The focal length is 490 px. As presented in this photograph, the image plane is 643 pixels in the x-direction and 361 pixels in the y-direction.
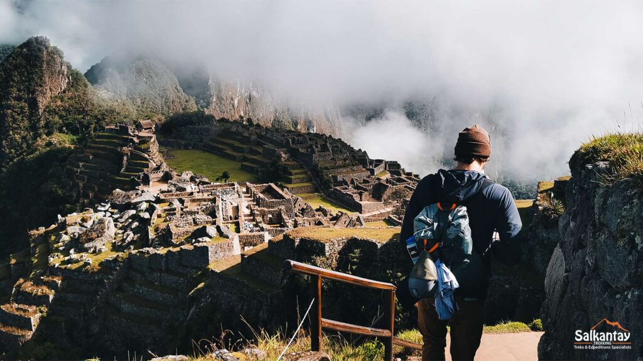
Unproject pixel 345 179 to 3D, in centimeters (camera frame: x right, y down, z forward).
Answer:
(215, -9, 4522)

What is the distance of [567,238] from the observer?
4.93 meters

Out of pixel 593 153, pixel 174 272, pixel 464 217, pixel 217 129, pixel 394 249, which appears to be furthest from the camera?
pixel 217 129

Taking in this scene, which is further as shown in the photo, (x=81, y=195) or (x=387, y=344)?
(x=81, y=195)

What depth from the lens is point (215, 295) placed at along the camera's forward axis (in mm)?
14953

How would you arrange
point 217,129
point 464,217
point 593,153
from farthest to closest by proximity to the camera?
point 217,129 > point 593,153 > point 464,217

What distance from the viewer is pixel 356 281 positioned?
14.8 ft

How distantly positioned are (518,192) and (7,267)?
40.5m

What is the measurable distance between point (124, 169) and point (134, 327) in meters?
32.1

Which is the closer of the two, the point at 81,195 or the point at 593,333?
the point at 593,333

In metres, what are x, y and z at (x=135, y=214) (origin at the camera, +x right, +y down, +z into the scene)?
(-8.03, 1.45, 21.39)

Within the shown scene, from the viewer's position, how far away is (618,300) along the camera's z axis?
3596 millimetres

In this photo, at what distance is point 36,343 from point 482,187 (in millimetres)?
19154

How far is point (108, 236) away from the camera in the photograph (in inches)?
781

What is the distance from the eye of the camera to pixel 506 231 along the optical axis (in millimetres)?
3904

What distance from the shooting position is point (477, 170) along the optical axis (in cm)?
405

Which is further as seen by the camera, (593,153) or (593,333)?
(593,153)

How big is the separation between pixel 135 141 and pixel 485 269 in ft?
171

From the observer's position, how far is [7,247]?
143 ft

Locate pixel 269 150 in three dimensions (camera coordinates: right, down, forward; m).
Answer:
(-5.60, -3.23, 53.47)

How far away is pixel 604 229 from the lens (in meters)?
4.01

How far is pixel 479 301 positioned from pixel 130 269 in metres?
16.5

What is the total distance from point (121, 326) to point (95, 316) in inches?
60.6
